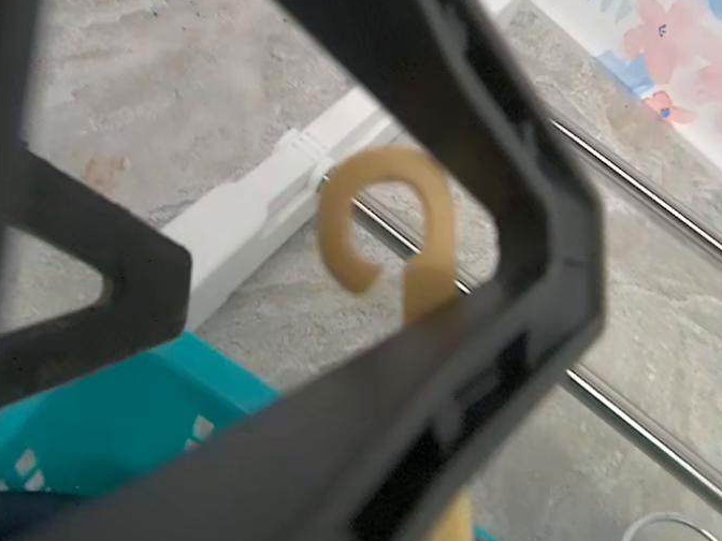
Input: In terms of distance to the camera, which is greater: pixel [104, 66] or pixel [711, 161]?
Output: pixel [711, 161]
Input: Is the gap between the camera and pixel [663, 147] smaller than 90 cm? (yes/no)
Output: yes
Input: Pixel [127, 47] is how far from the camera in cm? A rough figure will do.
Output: 44 cm
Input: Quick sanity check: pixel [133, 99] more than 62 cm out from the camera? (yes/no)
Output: no
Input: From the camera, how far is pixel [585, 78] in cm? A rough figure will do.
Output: 57 cm
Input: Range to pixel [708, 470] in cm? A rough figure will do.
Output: 41 cm
